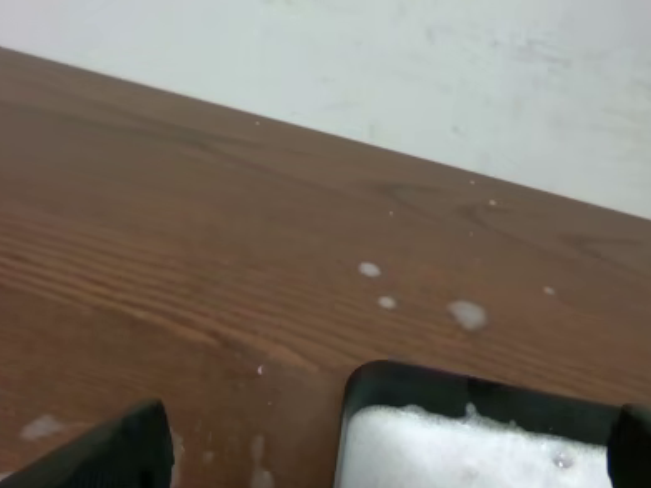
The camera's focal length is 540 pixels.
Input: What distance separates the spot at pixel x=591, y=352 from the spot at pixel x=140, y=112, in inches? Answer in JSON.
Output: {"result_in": 18.2}
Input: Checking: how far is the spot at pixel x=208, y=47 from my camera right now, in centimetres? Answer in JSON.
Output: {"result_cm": 56.6}
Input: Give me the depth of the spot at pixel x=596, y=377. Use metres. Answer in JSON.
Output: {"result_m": 0.348}
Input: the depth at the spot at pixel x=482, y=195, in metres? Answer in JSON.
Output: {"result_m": 0.537}
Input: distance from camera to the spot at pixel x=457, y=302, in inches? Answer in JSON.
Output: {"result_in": 15.3}
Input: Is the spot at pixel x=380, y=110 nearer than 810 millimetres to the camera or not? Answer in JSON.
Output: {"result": true}
